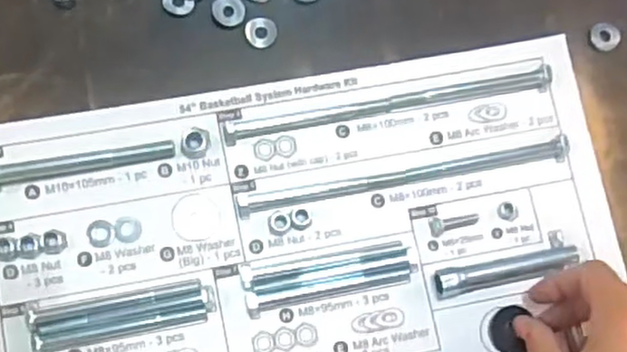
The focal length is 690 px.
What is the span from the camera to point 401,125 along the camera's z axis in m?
0.453

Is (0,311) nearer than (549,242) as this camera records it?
Yes

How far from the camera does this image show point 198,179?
0.432m

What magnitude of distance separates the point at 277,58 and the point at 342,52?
43 mm

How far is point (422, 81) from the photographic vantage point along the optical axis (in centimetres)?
46.2

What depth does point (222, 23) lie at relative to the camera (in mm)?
460

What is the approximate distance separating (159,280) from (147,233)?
31 mm

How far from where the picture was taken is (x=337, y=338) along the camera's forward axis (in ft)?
1.343

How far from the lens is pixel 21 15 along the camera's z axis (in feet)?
1.495

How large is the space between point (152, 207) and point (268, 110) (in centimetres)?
9.5

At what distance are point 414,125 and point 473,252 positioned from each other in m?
0.090

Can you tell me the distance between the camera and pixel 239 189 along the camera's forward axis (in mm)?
431

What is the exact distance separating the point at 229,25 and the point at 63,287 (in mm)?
194

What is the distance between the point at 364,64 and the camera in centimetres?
46.4

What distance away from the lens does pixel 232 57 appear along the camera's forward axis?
0.455 metres

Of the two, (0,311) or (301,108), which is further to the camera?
(301,108)

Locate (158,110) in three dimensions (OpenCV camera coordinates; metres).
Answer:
(-0.097, -0.039, 0.442)

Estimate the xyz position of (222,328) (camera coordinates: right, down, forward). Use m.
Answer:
(-0.054, 0.092, 0.405)

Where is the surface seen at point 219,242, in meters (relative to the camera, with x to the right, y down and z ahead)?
(-0.057, 0.041, 0.421)

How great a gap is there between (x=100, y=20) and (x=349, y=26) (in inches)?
6.29

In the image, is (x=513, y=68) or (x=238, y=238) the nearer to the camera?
(x=238, y=238)
